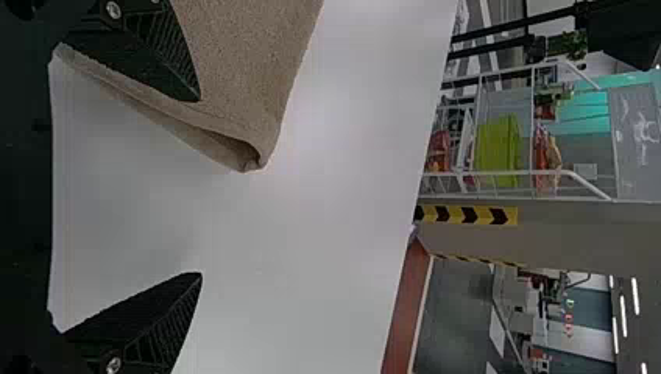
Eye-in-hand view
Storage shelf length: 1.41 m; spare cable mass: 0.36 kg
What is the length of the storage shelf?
It is 1.41 m.
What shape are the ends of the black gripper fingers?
They taper to a blunt point, like wedges.
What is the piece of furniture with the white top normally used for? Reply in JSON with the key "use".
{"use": "holding things on top of it while people work"}
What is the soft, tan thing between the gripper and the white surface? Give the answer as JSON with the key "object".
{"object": "folded cloth"}
i need the depth for the spot at pixel (597, 262)
2.306 meters.
